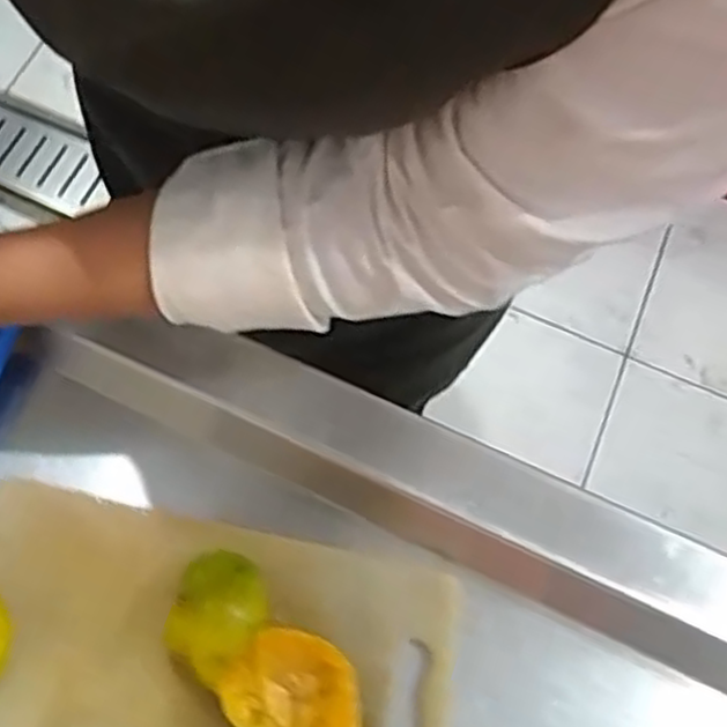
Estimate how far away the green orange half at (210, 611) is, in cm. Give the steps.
Opposite edges: (254, 563), (173, 657)
True size ≈ 5.9 cm
Apparent size = √((254 − 173)² + (657 − 563)²) = 124 px
Focal length ≈ 830 px
Depth = focal length × true size ÷ apparent size = 830 × 5.9 ÷ 124 = 39.5 cm
